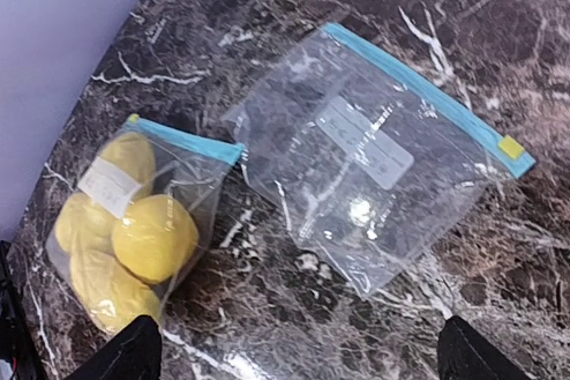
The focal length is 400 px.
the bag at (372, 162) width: 142 mm
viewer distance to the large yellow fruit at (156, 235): 261 mm
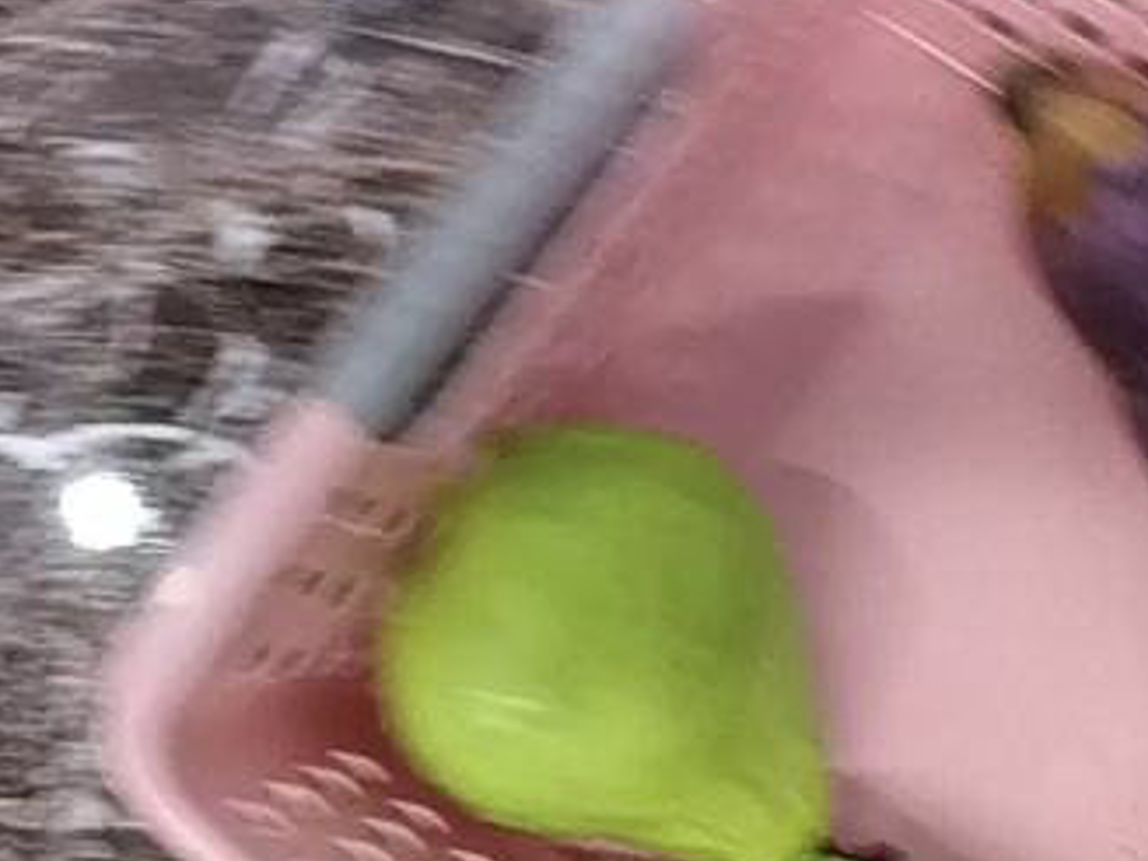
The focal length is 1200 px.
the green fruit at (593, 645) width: 72 mm
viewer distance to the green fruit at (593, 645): 175 mm
